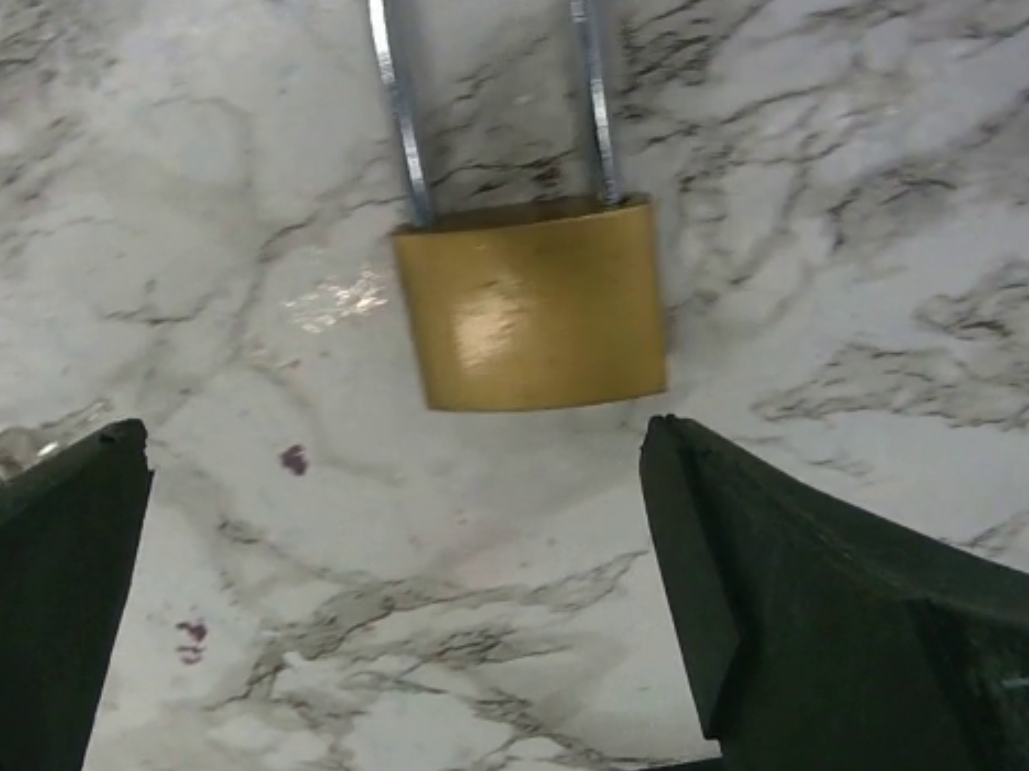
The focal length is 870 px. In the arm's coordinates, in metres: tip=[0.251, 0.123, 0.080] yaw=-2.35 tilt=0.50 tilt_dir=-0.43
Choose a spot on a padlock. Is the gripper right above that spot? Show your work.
Padlock: at (532, 300)
Going straight down, the gripper lands at: (452, 326)
Error right in the image ≈ 0.018 m
Error up in the image ≈ 0.008 m
Image right, in the arm's axes = (cos(yaw), sin(yaw)) = (cos(-2.35), sin(-2.35)) = (-0.703, -0.711)
Image up, in the arm's axes = (-sin(yaw), cos(yaw)) = (0.711, -0.703)
Move = error right × image right + error up × image up = 0.018 × (-0.703, -0.711) + 0.008 × (0.711, -0.703) = (-0.007, -0.018) m
New position = tip + move = (0.251, 0.123) + (-0.007, -0.018) = (0.244, 0.105) m
Length of the move = √((-0.007)² + (-0.018)²) = 0.019 m
Lined up (within 0.02 m)? 0.019 < 0.02, so yes
